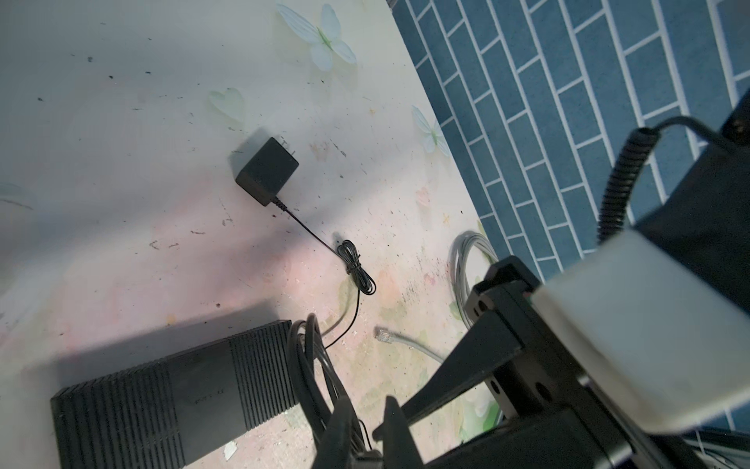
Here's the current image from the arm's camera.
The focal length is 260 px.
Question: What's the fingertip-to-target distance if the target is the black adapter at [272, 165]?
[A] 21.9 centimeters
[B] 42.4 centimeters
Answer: [A]

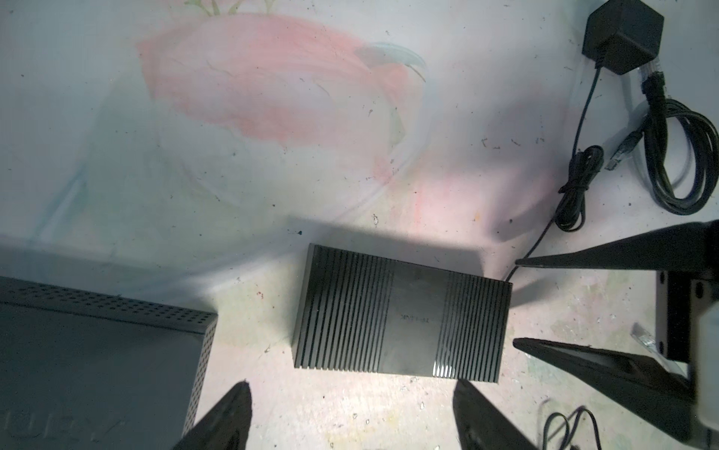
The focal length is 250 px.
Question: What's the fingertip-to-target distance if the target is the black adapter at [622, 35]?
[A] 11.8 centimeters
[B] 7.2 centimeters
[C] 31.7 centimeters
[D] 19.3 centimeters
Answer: [C]

